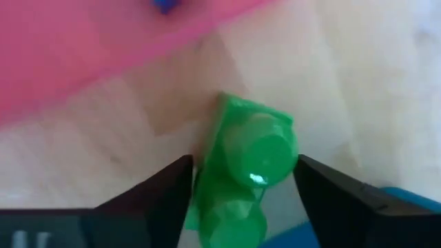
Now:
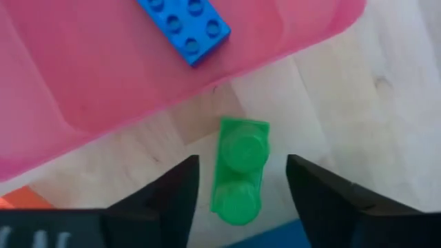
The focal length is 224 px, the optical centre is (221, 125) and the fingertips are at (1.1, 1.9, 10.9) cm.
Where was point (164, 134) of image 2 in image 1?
[122, 120]
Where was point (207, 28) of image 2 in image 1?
out of view
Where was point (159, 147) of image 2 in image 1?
[116, 140]
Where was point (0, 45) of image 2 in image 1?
out of view
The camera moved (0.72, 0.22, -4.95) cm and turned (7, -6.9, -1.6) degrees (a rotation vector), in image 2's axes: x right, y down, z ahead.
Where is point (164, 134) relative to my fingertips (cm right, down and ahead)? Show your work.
Same point in image 1: (122, 120)
Lens distortion: small
Corrected for the turn = (122, 120) rotated by (-7, 6.9, 1.6) degrees = (152, 145)
Disparity in x = 152 - 164 = -12 px
Pixels from centre = 152 - 221 = -69 px
Depth = (focal length * move right - pixels from centre * move ahead) / disparity = (224 * 0.72 - (-69) * (-4.95)) / (-12) = (161.28 - 341.55) / (-12) = -180.27 / (-12) = 15.0 cm
Right of the camera = (x - centre x) * depth / focal length = (164 - 221) * 15.0 / 224 = -3.8 cm
Down from the camera = (y - centre y) * depth / focal length = (134 - 125) * 15.0 / 224 = 0.6 cm
Offset = (right, down, depth) - fingertips = (-3.8, 0.6, 15.0) - (1.1, 1.9, 10.9) = (-4.9, -1.3, 4.1) cm
Between the fingers? no
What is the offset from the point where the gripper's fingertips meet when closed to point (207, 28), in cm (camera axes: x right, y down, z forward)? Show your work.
Same point in image 1: out of view, so can't triangulate
Depth ~ 12.8 cm
Right of the camera = (x - centre x) * depth / focal length = (207 - 221) * 12.8 / 224 = -0.8 cm
Down from the camera = (y - centre y) * depth / focal length = (28 - 125) * 12.8 / 224 = -5.5 cm
Offset = (right, down, depth) - fingertips = (-0.8, -5.5, 12.8) - (1.1, 1.9, 10.9) = (-1.9, -7.4, 1.9) cm
Between the fingers? no
